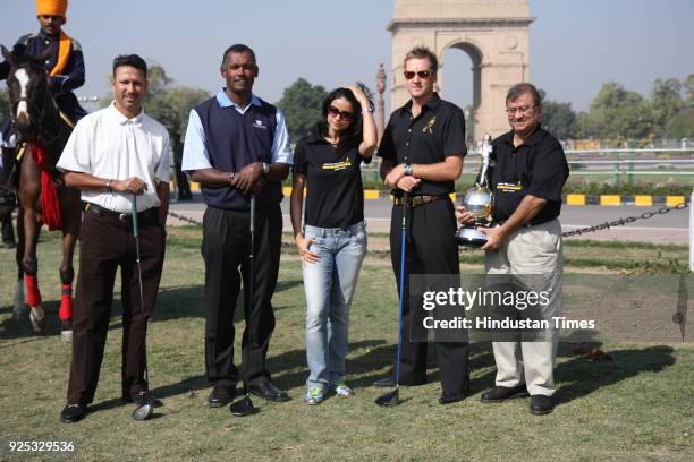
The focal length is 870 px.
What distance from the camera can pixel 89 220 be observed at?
18.3 ft

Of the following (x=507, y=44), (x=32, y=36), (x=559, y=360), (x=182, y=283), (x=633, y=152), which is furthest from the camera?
(x=507, y=44)

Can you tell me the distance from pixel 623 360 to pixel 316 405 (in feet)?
8.29

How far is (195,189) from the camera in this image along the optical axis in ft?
103

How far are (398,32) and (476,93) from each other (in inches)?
301

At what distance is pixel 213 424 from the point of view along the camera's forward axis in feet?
17.3

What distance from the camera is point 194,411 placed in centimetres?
554

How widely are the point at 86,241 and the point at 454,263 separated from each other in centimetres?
240

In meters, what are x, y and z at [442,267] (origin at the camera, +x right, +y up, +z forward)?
(0.64, -0.24, 5.75)

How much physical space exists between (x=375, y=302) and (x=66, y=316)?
3.13 meters

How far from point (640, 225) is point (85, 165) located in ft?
42.1

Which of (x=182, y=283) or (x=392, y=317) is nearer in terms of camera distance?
(x=392, y=317)

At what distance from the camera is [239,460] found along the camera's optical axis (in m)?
4.61

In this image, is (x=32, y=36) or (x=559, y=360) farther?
(x=32, y=36)

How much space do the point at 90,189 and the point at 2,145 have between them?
3.77 m

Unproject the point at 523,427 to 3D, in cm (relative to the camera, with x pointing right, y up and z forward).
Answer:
(104, -116, 509)

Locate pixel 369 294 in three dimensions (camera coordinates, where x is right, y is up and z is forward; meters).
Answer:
(0.24, -0.71, 9.55)

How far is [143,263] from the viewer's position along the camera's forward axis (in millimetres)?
5684

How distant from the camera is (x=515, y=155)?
5574 mm

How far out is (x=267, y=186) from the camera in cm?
568

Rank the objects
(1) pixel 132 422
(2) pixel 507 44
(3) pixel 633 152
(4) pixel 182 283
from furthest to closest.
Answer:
(2) pixel 507 44 → (3) pixel 633 152 → (4) pixel 182 283 → (1) pixel 132 422

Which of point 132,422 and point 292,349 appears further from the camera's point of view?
point 292,349

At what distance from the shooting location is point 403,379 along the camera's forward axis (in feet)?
20.0
